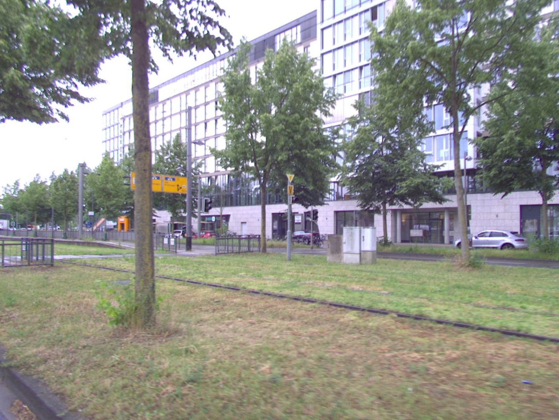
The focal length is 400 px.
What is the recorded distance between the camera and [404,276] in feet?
36.6

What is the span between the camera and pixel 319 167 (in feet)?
59.0

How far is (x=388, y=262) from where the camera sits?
15646 mm

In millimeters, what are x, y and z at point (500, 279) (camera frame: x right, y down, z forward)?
(6012, 1840, 10420)

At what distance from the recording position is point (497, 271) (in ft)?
39.6

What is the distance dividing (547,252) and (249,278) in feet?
59.9

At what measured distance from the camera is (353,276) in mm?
10781

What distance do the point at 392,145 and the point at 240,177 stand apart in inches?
538

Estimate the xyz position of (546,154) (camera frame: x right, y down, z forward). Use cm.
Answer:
(1413, -286, 2027)

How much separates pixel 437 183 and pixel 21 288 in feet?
77.4

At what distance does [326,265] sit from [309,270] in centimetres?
294

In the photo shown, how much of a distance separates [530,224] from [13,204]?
60.5 meters

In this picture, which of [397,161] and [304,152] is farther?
[397,161]

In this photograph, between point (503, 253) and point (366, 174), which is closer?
point (503, 253)

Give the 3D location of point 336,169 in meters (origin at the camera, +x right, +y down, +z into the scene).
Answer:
(2.91, -1.94, 19.95)

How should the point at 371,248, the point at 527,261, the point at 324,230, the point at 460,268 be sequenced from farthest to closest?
1. the point at 324,230
2. the point at 527,261
3. the point at 371,248
4. the point at 460,268

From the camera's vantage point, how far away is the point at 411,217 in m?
44.8

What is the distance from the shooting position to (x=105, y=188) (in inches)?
1360

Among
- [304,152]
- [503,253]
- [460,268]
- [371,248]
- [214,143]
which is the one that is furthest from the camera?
[214,143]

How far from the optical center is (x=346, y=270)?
507 inches

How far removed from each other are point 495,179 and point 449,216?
16.0 metres

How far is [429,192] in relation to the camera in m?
27.2

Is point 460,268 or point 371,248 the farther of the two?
point 371,248
